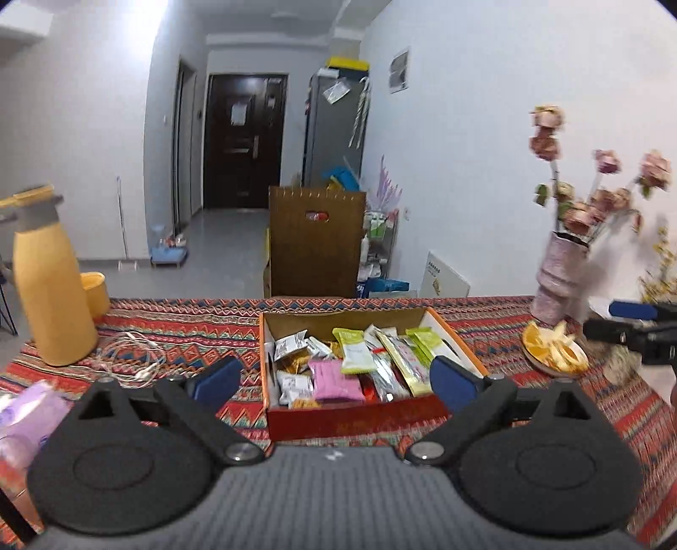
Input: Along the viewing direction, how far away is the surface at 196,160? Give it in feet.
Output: 13.0
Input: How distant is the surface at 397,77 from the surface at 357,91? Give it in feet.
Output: 2.6
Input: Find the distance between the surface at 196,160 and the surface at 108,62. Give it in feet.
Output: 7.6
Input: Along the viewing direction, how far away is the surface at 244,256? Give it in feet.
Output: 9.8
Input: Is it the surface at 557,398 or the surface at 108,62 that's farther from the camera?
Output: surface at 108,62
